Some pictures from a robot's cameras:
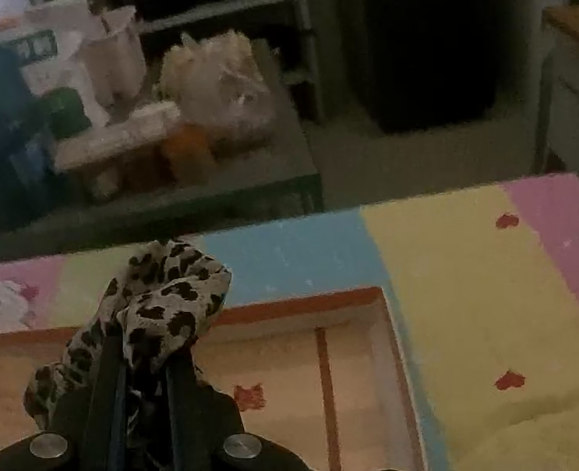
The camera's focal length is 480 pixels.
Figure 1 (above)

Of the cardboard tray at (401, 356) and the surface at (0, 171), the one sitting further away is the surface at (0, 171).
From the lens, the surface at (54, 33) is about 105.2 centimeters away.
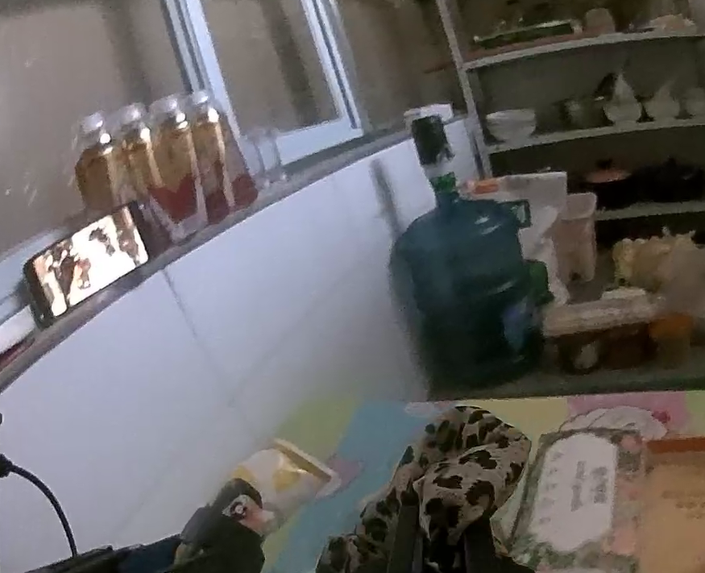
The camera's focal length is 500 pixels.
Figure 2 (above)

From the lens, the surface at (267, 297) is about 70.0 centimeters away.
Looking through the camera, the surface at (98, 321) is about 46.0 centimeters away.
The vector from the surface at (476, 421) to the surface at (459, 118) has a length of 179.0 centimeters.
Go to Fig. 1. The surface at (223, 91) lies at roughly 96.4 centimeters from the camera.
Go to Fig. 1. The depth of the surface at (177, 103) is 103.7 centimeters.
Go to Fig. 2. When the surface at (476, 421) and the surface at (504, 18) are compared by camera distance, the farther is the surface at (504, 18).
